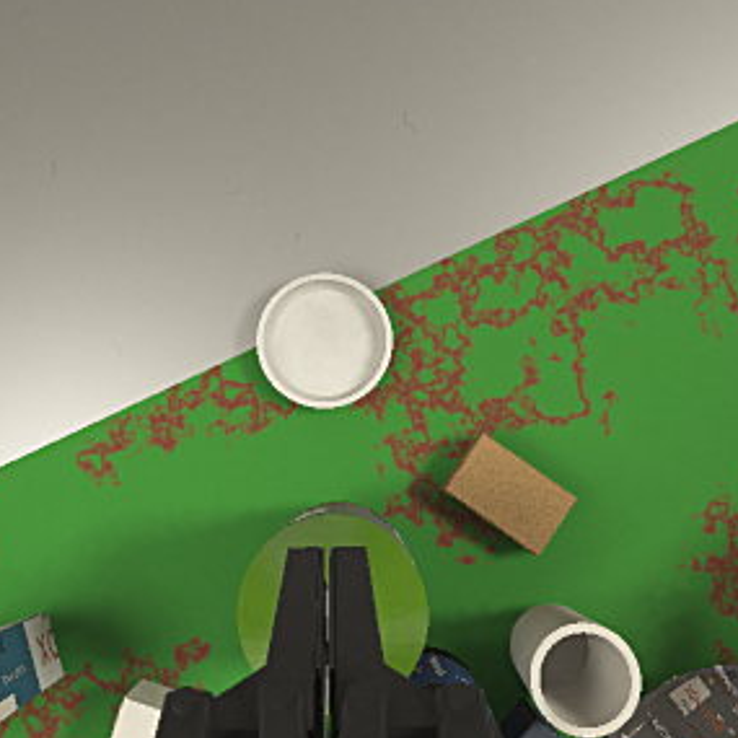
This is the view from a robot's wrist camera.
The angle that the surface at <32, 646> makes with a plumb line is 0 degrees.
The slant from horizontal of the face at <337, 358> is 0 degrees.
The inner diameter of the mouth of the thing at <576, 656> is 3.6 centimeters.
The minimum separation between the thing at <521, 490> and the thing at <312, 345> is 5.2 centimeters.
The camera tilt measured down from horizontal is 84 degrees.
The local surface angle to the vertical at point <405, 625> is 32 degrees.
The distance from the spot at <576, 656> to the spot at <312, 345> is 18.6 centimeters.
